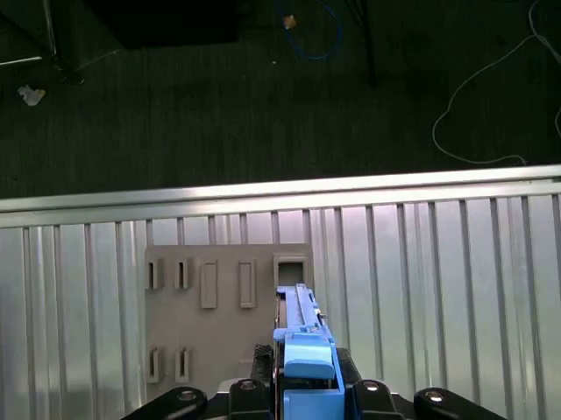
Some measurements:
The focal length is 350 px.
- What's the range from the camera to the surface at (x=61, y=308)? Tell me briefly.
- 0.43 m from the camera.
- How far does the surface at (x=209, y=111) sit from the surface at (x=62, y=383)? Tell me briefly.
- Approximately 1.02 m.
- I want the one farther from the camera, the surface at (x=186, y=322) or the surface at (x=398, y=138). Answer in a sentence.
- The surface at (x=398, y=138) is more distant.
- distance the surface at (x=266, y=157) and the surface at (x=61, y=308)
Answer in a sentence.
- It's about 0.92 m.
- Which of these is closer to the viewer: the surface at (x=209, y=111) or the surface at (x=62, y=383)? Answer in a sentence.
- It looks like the surface at (x=62, y=383) is nearer.
